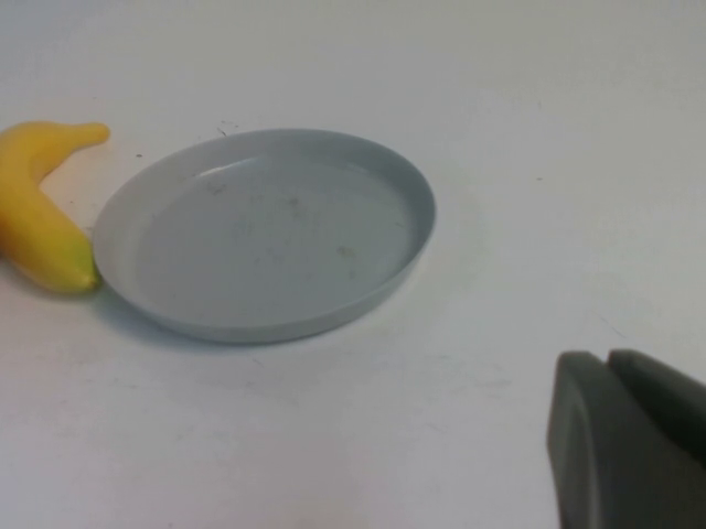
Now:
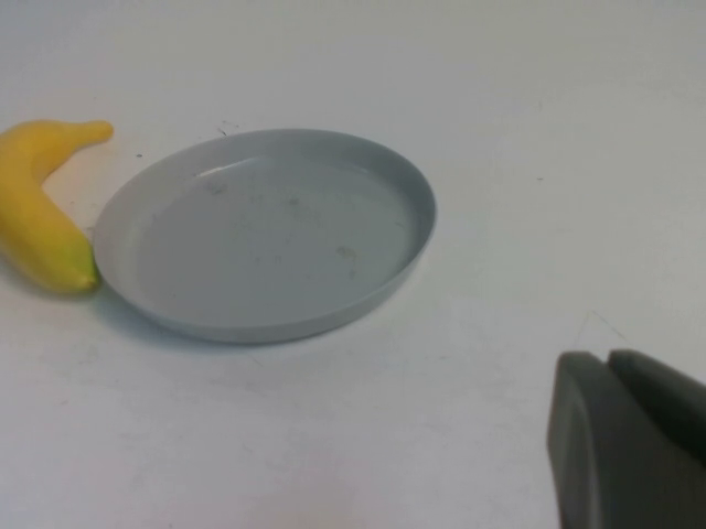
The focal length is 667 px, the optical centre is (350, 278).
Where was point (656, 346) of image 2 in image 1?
[656, 345]
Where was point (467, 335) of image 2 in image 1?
[467, 334]
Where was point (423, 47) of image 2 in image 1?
[421, 48]
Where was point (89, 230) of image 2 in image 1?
[89, 230]
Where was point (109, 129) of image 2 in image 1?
[106, 131]
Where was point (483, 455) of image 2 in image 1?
[484, 454]
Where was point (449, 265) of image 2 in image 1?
[449, 264]
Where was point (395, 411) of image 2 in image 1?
[396, 410]
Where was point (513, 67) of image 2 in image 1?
[511, 68]
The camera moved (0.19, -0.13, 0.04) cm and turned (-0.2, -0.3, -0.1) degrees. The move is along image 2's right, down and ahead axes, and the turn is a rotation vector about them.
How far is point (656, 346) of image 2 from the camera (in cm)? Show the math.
In image 1: (656, 345)
Lens distortion: small
Corrected for the turn = (656, 345) rotated by (0.2, 0.3, 0.1) degrees = (660, 343)
Disparity in x = 660 - 656 = 4 px, too small to triangulate
Depth ≈ 32.5 cm
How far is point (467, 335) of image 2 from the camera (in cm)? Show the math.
In image 1: (467, 334)
Lens distortion: small
Corrected for the turn = (467, 334) rotated by (0.2, 0.3, 0.1) degrees = (470, 332)
Disparity in x = 470 - 467 = 3 px, too small to triangulate
Depth ≈ 33.4 cm
